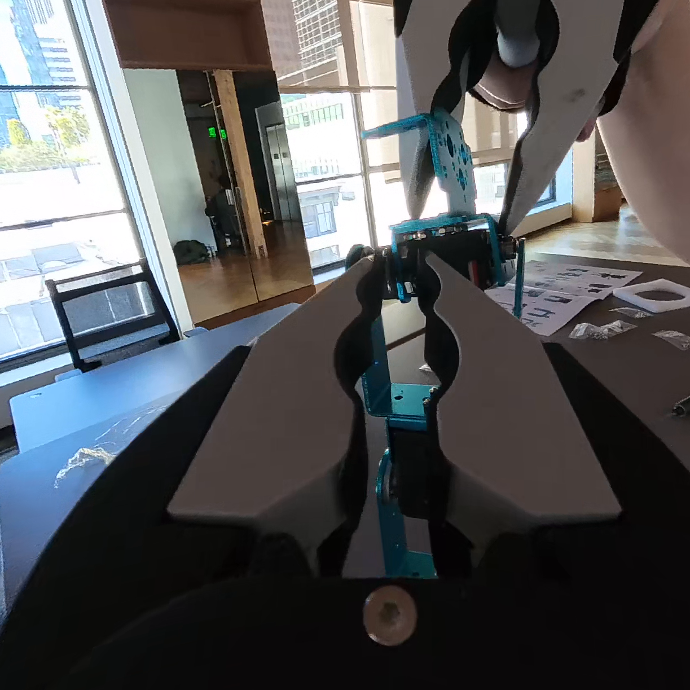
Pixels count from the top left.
does the camera sit more than 0.11 metres from point x=515, y=414
no
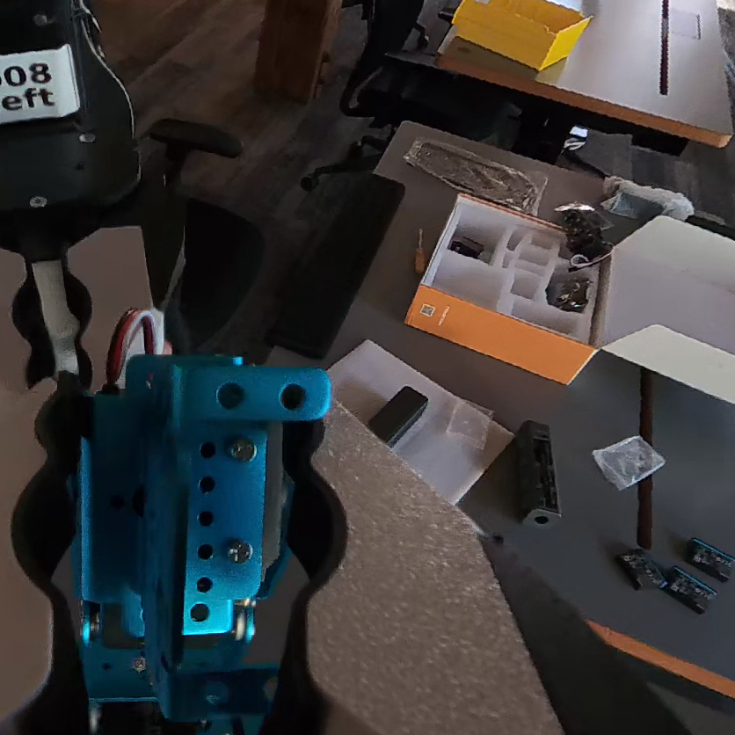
does the camera sit more than 4 metres from point x=665, y=211
no
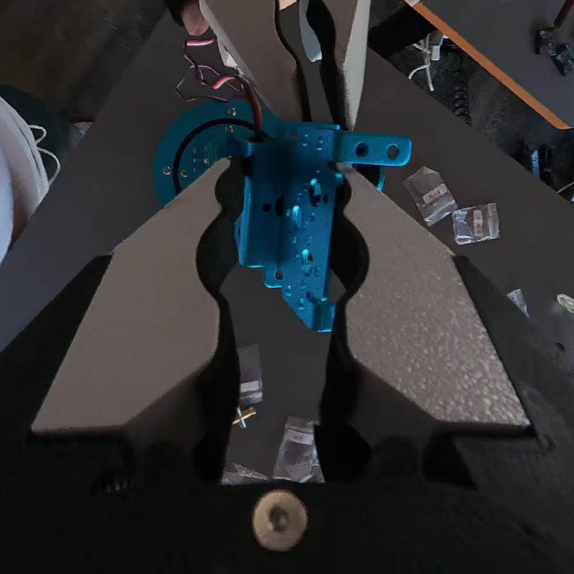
does the camera sit more than 0.33 metres from point x=285, y=328
yes
